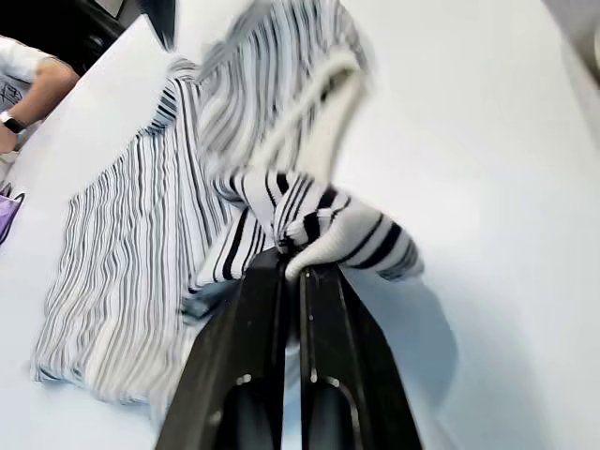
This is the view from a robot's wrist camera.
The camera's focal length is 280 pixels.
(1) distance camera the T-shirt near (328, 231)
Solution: 3.1 inches
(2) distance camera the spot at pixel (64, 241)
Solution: 14.5 inches
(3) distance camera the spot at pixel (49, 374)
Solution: 10.2 inches
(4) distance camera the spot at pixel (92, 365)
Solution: 8.4 inches
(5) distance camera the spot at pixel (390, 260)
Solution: 3.4 inches
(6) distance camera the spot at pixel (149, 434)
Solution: 7.0 inches
